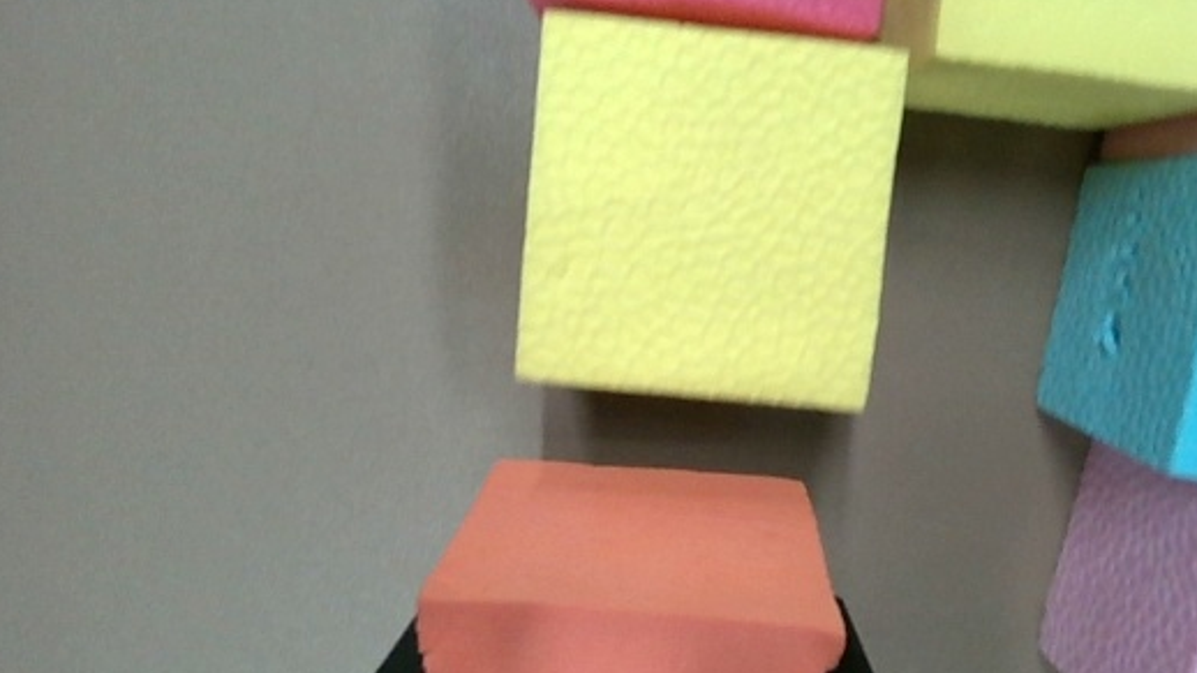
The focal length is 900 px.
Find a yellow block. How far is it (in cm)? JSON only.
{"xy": [710, 200], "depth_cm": 14.5}
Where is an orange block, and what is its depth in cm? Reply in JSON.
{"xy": [632, 639], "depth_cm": 12.2}
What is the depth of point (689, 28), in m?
0.14
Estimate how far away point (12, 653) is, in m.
0.22
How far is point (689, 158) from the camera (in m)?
0.14
